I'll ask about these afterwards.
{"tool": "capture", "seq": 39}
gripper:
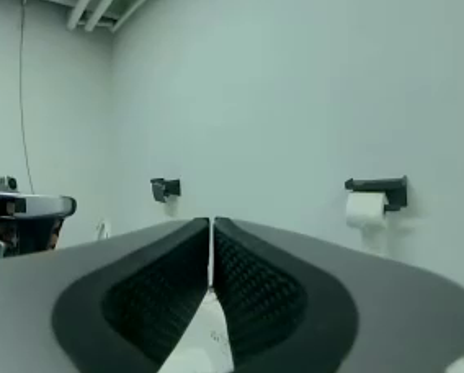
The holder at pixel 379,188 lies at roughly 0.66 m from the camera.
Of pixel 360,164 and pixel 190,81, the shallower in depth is pixel 360,164.
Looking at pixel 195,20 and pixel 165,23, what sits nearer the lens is pixel 195,20.
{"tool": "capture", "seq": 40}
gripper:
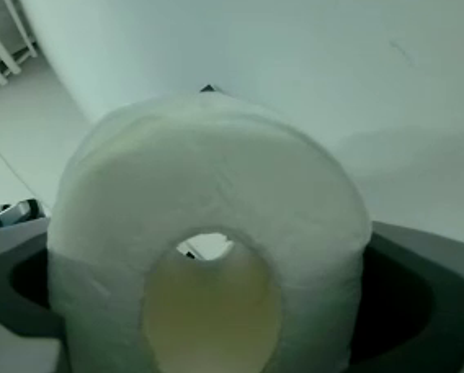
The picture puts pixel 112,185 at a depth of 0.07 m.
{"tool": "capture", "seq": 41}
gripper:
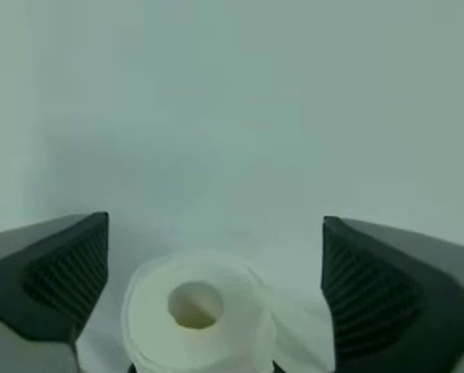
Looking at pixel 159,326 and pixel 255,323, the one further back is pixel 159,326.
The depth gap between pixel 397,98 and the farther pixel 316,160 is 0.04 m.
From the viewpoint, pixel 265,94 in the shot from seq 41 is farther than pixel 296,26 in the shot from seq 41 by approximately 0.03 m.
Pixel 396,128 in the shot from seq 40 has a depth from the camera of 0.11 m.
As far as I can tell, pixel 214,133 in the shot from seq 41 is 0.18 m from the camera.
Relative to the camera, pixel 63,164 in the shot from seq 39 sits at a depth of 1.90 m.
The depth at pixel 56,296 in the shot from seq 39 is 0.06 m.
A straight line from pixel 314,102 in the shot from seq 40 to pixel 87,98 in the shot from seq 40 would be 1.09 m long.
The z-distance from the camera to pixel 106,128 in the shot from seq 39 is 2.13 m.
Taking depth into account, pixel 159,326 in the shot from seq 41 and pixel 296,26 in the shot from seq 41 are 0.36 m apart.
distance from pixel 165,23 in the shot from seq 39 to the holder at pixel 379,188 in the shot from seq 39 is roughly 1.62 m
